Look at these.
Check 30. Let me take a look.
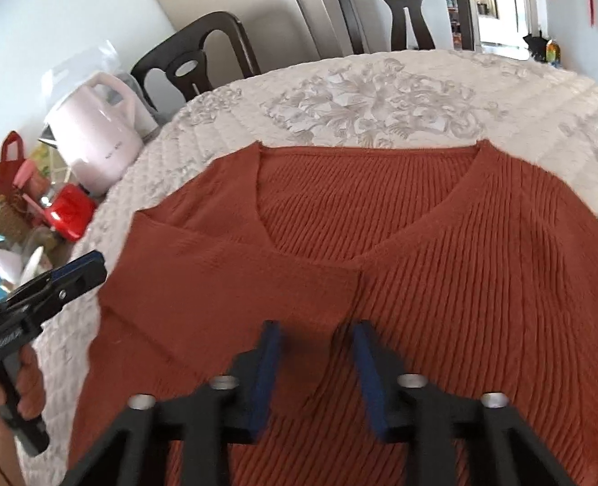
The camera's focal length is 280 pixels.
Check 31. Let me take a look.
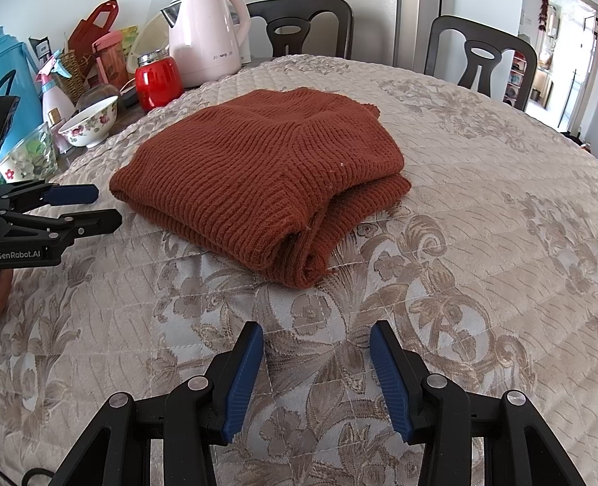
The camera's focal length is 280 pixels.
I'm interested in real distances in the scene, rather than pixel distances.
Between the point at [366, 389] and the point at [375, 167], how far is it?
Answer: approximately 0.112 m
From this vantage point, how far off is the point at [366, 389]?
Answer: approximately 0.098 m
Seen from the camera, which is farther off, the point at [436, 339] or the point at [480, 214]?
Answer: the point at [480, 214]
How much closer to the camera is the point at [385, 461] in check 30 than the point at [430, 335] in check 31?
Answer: 0.034 m
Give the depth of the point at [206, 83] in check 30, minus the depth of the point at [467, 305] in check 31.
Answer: 0.497 m
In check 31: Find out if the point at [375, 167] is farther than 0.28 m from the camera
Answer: no
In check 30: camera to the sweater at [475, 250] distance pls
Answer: approximately 0.110 m
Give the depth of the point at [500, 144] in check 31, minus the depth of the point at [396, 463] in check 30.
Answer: 0.165 m
